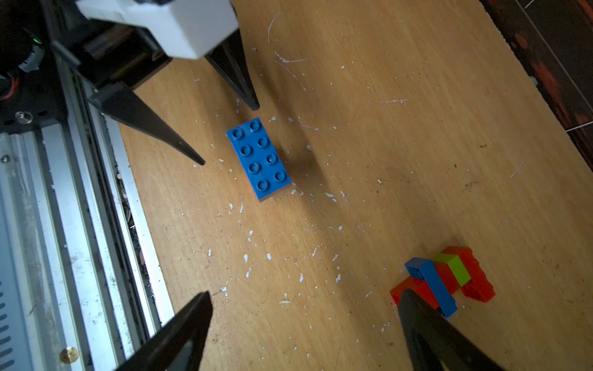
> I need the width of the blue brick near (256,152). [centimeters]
3.1 cm
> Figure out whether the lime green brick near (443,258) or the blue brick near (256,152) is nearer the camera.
the blue brick
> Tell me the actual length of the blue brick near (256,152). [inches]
2.5 in
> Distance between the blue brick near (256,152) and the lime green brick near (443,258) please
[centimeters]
28.1 cm
